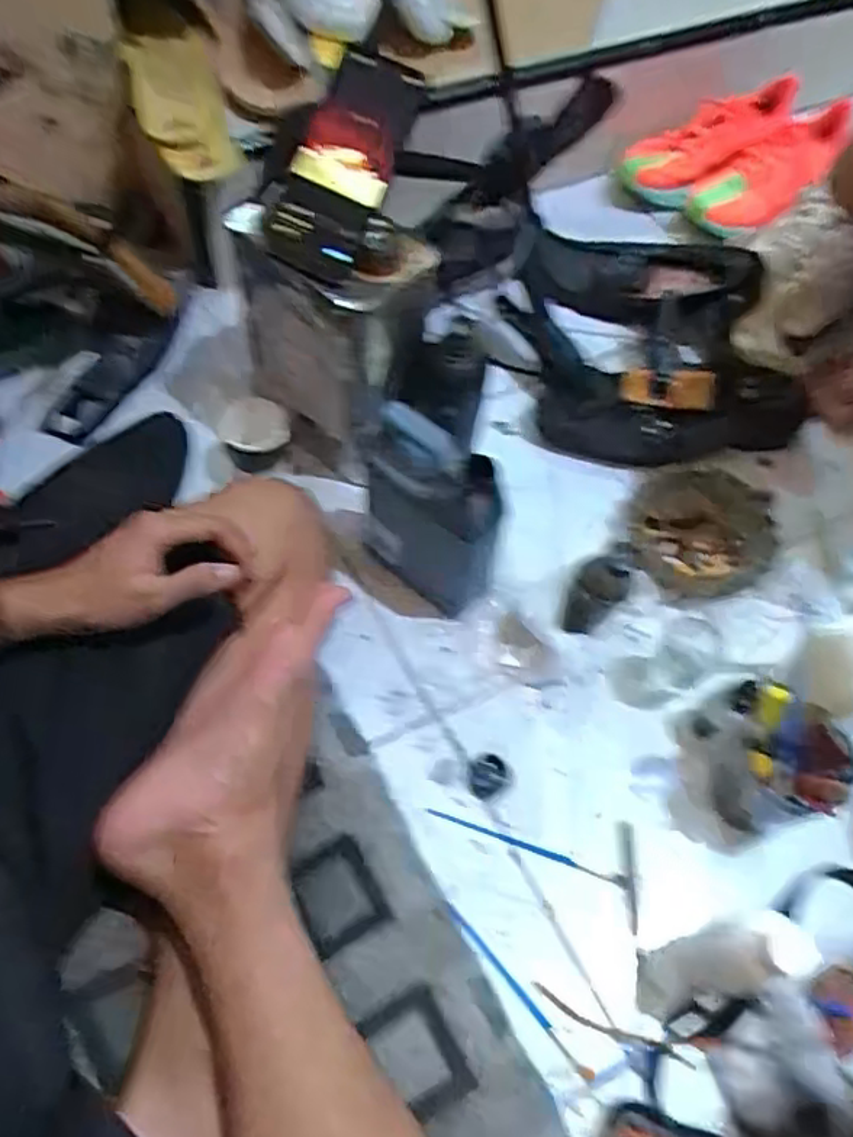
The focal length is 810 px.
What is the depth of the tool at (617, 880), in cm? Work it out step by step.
Edge pixels: (426, 810), (636, 934)
Physical size across the line of sight: about 20.1 cm
Size in pixels = sqrt((636 - 426)^2 + (934 - 810)^2) = 244 px
Distance = focal length * physical size / size in pixels = 810 * 20.1 / 244 = 66.7 cm
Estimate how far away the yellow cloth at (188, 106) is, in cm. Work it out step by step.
Edge pixels: (155, 36), (201, 182)
Physical size across the line of sight: about 16.0 cm
Size in pixels = sqrt((201 - 155)^2 + (182 - 36)^2) = 153 px
Distance = focal length * physical size / size in pixels = 810 * 16.0 / 153 = 84.7 cm
